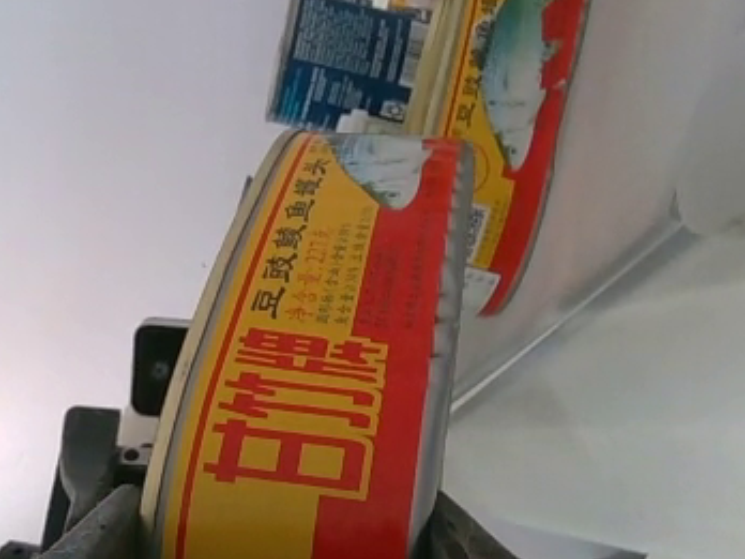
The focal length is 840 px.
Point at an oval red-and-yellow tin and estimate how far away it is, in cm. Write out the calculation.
Pixel: (296, 459)
Edge pixels: (171, 390), (444, 433)
Apparent size = √((444 - 171)² + (433 - 390)²) = 276 px
Physical size ≈ 4.4 cm
Depth = focal length · physical size / apparent size = 840 · 4.4 / 276 = 13.4 cm
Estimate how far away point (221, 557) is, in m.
0.124
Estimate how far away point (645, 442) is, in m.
0.297
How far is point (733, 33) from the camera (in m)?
0.154
